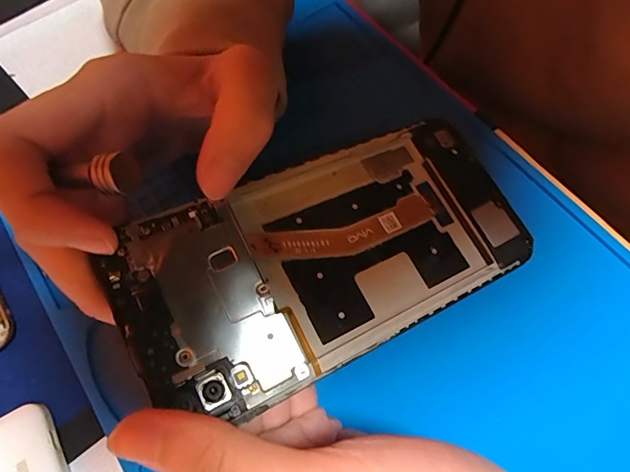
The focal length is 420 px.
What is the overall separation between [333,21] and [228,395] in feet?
0.751

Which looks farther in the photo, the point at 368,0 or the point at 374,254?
the point at 368,0

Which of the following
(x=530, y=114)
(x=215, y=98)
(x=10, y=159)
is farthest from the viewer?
(x=530, y=114)

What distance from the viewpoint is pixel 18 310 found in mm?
186

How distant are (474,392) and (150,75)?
7.07 inches

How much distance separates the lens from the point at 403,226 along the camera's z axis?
0.162 meters

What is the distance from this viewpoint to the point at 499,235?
166mm

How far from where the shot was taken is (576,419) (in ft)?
0.592

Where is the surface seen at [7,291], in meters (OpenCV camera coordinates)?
(-0.144, 0.026, 0.190)

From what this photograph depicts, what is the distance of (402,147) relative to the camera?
17.7 centimetres

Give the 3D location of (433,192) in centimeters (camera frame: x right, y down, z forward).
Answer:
(4.7, -1.7, 17.2)

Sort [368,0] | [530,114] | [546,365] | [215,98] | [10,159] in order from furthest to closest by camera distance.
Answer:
1. [368,0]
2. [530,114]
3. [546,365]
4. [215,98]
5. [10,159]

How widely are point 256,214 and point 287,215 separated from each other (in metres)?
0.011

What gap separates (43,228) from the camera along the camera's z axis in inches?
4.15

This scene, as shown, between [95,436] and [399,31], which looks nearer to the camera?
[95,436]

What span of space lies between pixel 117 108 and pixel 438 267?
0.122m

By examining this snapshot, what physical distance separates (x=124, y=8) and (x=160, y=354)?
178 millimetres

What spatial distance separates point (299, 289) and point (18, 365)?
135mm

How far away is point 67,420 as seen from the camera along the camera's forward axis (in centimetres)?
16.9

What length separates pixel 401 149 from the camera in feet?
0.581

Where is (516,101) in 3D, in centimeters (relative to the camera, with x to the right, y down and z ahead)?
(15.0, -10.0, 32.4)

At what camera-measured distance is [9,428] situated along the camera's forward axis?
0.160 metres
